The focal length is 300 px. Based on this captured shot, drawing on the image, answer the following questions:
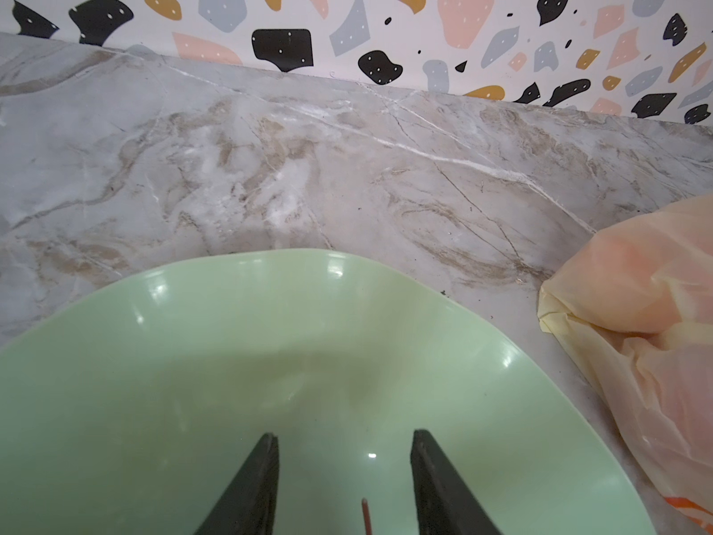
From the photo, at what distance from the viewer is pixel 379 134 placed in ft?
0.869

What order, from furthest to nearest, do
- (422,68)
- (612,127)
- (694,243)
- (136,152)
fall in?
(612,127), (422,68), (136,152), (694,243)

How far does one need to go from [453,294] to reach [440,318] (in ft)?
0.295

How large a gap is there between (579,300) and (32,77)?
1.284 ft

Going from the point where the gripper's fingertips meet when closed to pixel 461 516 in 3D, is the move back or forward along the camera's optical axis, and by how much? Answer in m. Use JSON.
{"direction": "back", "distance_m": 0.032}

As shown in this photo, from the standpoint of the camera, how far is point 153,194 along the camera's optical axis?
18.0cm

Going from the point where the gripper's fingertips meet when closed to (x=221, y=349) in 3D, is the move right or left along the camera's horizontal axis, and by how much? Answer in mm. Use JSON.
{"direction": "left", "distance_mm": 47}

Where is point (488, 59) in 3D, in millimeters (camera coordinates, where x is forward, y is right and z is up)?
(341, 143, 212)

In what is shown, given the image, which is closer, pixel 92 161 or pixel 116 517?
pixel 116 517

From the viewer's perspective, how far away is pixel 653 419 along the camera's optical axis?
151mm

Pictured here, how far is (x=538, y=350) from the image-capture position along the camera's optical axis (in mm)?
194

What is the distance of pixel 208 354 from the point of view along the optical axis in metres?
0.109

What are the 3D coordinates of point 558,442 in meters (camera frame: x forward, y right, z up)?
(0.106, 0.071, -0.057)

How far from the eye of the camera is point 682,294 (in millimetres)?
153

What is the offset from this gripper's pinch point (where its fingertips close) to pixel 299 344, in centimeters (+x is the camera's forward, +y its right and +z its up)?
(2.8, -2.0, 2.4)

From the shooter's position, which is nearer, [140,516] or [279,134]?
[140,516]

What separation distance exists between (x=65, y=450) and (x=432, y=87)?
1.310ft

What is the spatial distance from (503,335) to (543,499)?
5.4 cm

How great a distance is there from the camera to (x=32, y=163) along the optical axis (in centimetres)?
17.0

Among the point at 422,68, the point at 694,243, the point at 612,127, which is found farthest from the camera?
the point at 612,127

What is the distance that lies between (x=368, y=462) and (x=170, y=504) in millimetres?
78

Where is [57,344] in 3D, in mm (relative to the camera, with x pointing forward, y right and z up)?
(81, -85, -20)

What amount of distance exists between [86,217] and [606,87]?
1.823 feet

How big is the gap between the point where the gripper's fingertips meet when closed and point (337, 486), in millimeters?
45

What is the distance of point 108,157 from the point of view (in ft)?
0.607

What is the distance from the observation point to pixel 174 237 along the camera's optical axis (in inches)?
6.68

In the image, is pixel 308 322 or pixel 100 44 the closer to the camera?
pixel 308 322
